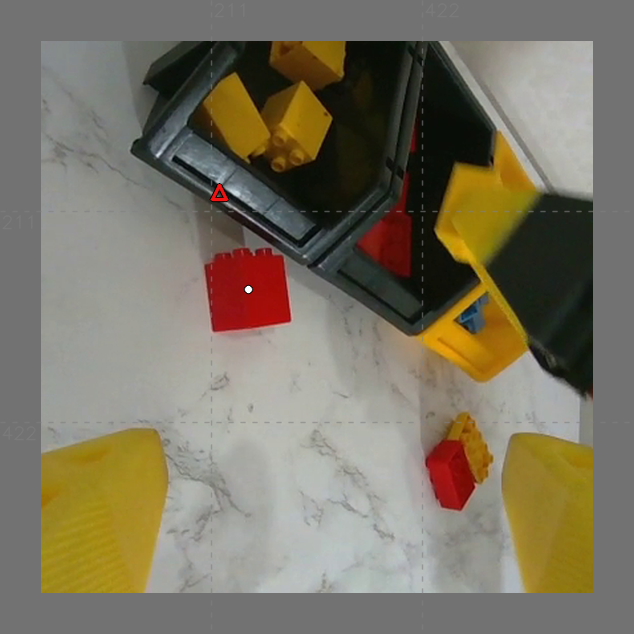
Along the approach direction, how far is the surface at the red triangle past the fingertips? 18.3 cm.
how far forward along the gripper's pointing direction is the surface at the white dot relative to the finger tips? 16.9 cm.
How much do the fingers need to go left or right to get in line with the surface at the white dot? Left: 4.6 cm.
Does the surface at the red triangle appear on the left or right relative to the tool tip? Left.
